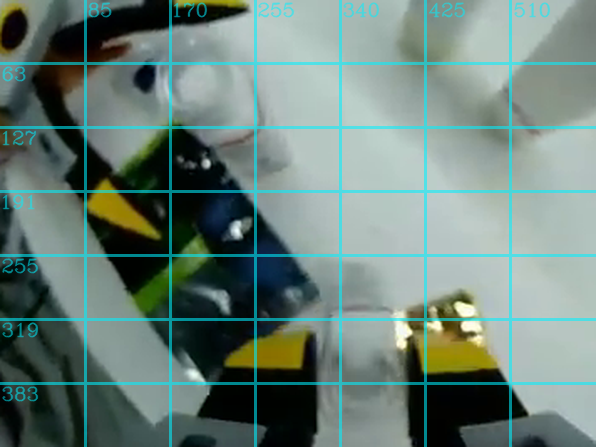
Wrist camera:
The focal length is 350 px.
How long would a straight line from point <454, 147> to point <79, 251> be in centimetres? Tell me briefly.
Roughly 29.7 cm in a straight line.
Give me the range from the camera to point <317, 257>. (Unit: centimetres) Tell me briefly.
22.6 cm, roughly.
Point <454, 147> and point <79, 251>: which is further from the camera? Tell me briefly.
point <79, 251>
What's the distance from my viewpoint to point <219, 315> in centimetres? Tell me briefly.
That's 23.0 cm.
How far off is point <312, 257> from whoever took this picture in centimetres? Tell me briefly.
I'd say 22.6 cm.
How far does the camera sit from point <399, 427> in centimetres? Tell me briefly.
21.8 cm, roughly.
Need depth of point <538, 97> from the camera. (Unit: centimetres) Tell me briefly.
About 14.7 cm from the camera.
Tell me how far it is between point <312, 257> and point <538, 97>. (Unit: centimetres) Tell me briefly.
Estimated: 16.4 cm.
